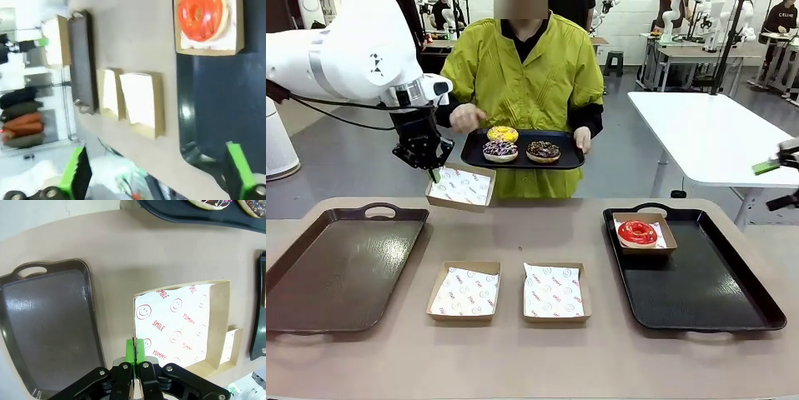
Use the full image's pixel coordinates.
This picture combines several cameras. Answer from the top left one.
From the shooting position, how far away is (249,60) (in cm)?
32.8

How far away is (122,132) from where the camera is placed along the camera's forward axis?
761 mm

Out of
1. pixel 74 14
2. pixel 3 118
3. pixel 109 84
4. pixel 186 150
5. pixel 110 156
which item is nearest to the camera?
pixel 186 150

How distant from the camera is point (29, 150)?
165.25 inches

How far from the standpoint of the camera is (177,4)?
399mm

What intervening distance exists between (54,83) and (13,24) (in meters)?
1.299

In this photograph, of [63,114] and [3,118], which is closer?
[3,118]

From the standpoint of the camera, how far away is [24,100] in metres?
4.018

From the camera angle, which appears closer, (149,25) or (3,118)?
(149,25)

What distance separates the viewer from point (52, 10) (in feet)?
13.346

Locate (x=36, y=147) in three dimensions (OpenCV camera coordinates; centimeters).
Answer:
(-175.5, 86.6, 424.9)

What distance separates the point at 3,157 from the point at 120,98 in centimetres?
418.2

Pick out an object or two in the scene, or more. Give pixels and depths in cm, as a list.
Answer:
- boxed red donut (203, 12): 34.5 cm

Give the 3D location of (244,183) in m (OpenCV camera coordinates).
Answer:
(0.052, 0.041, 0.105)

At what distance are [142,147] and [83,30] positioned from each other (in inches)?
20.27

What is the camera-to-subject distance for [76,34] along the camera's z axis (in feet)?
3.300

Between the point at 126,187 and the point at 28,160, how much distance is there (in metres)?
3.730

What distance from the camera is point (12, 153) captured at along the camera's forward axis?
4069 millimetres
